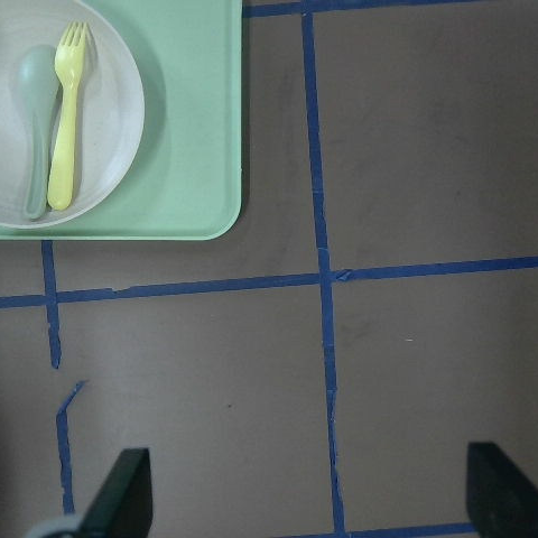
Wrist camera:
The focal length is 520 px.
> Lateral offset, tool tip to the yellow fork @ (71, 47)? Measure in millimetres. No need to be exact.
Left 179 millimetres.
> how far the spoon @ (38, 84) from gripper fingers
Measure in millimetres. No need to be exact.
417 millimetres.
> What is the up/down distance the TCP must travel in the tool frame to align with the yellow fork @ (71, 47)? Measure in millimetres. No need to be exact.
Up 216 millimetres.
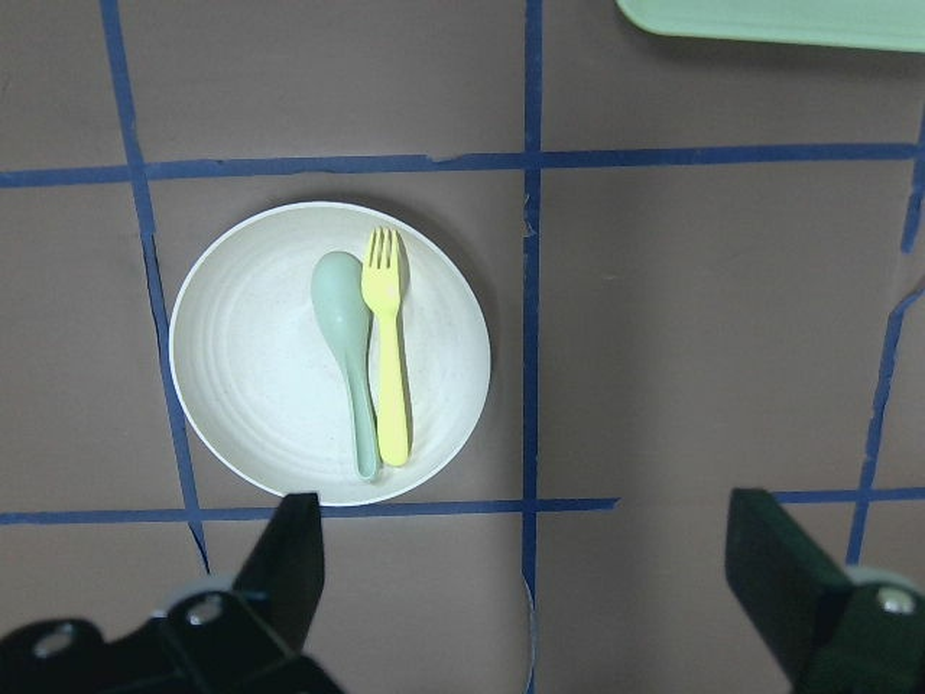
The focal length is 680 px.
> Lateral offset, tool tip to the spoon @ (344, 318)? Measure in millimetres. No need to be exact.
Left 99 millimetres.
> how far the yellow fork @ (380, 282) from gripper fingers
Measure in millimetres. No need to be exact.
273 millimetres.
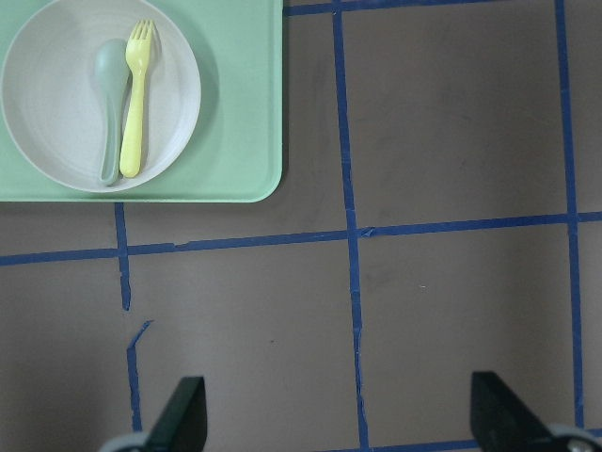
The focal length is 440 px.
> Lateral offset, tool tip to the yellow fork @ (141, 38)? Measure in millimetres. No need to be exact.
Left 177 millimetres.
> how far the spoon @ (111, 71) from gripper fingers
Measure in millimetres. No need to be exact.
417 millimetres.
